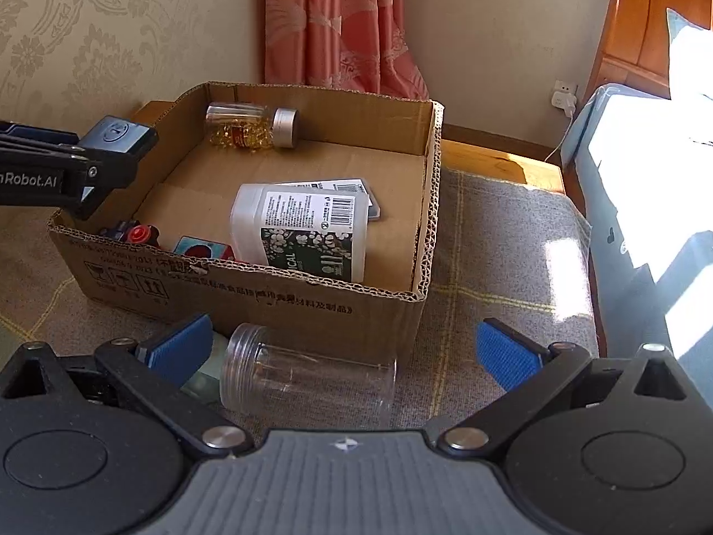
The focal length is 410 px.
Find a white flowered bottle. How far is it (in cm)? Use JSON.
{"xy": [312, 231], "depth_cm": 23.7}
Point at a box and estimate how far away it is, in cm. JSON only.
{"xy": [379, 139], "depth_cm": 41.4}
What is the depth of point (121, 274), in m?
0.235
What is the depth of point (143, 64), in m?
0.517
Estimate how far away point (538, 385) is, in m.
0.070
